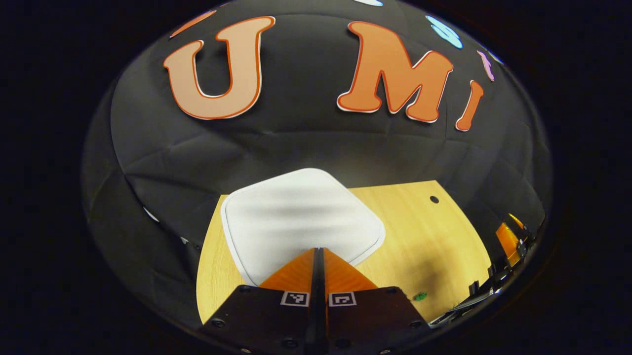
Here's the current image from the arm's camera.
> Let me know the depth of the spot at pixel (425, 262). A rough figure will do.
In camera coordinates, the spot at pixel (425, 262) has a depth of 39 cm.
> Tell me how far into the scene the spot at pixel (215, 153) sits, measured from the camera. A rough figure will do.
In this image, the depth of the spot at pixel (215, 153) is roughly 42 cm.
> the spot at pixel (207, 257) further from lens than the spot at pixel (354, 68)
Yes
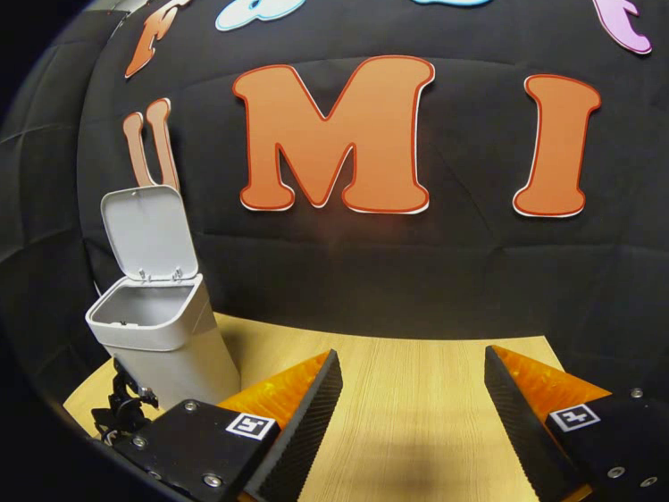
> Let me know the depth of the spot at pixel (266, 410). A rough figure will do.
In camera coordinates, the spot at pixel (266, 410) has a depth of 9 cm.
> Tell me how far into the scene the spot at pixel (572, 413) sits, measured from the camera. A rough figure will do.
In this image, the depth of the spot at pixel (572, 413) is roughly 5 cm.
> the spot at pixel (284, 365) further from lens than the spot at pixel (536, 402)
Yes
